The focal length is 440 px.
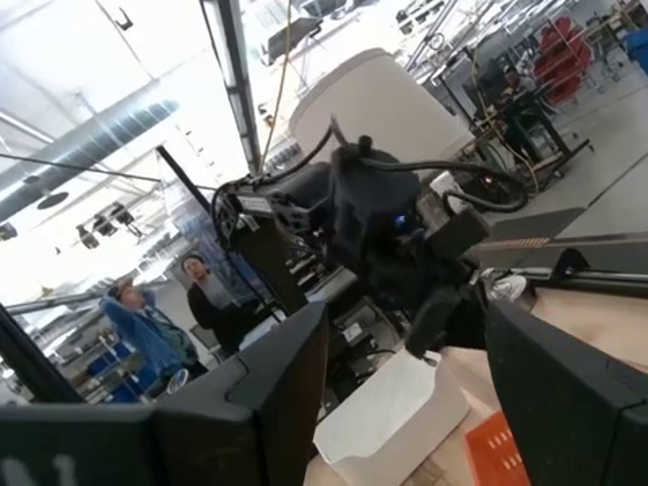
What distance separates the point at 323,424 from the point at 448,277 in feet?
1.20

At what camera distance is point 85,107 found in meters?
3.46

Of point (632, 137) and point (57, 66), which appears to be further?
point (632, 137)

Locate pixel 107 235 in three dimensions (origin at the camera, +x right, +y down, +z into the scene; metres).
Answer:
(-1.984, -0.067, 4.204)

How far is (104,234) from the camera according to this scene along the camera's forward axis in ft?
13.75

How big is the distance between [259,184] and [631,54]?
518.6 cm

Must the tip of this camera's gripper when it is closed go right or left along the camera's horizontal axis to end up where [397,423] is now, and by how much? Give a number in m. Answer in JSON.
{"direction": "right", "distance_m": 0.089}

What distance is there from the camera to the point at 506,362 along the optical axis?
0.287ft

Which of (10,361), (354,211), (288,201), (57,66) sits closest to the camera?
(354,211)

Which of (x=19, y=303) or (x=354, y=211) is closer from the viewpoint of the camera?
(x=354, y=211)

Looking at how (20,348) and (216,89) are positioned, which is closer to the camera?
(20,348)

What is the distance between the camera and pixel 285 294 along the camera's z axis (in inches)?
27.56

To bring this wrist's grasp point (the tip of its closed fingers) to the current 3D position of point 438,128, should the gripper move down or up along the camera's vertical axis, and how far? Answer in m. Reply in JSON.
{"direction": "up", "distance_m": 0.189}

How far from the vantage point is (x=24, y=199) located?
135.73 inches

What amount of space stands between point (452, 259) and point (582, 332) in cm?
26.8

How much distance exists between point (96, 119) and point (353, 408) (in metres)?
3.54

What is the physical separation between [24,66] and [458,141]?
3122mm

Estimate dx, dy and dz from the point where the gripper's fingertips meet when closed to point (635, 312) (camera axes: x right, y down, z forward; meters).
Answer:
(0.354, 0.065, 0.381)

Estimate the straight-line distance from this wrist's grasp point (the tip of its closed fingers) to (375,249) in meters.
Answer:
0.29

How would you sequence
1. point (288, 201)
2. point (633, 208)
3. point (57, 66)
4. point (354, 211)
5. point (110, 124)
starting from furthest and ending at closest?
point (110, 124), point (57, 66), point (633, 208), point (288, 201), point (354, 211)

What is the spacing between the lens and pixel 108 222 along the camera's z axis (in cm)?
421.0

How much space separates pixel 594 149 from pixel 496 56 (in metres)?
1.35

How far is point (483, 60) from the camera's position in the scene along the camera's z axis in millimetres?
4271

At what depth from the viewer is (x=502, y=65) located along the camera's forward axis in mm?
4267

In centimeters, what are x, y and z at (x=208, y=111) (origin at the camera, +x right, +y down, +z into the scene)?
(-99.1, -114.1, 389.1)

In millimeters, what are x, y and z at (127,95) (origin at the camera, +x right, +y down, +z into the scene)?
(-1512, -1145, 3521)

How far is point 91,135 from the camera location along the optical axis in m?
3.47
